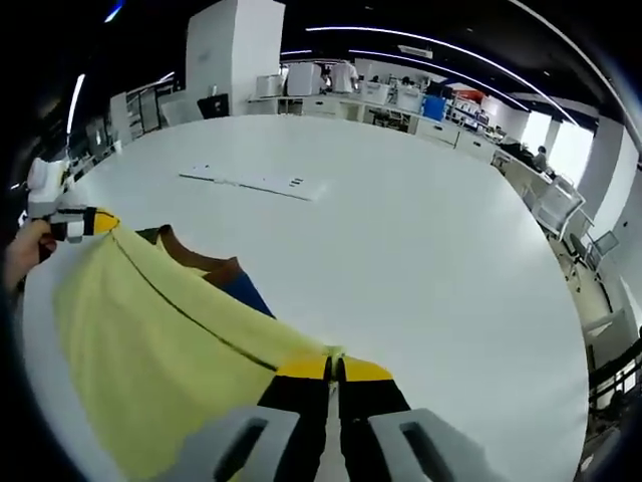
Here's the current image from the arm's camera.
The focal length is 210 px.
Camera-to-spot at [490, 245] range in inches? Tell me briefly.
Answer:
8.8 in from the camera.
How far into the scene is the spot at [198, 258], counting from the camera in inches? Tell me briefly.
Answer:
Somewhere near 6.6 in.
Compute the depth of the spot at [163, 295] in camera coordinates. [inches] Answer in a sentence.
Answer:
The camera is 5.2 in from the spot at [163, 295].
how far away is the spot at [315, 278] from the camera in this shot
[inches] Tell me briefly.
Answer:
About 6.7 in from the camera.
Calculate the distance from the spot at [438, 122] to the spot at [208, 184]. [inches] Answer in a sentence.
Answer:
I'd say 78.0 in.
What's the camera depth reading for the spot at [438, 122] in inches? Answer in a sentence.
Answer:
It's about 56.5 in away.
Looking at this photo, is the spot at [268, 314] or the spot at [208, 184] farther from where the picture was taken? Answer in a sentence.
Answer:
The spot at [208, 184] lies farther out.
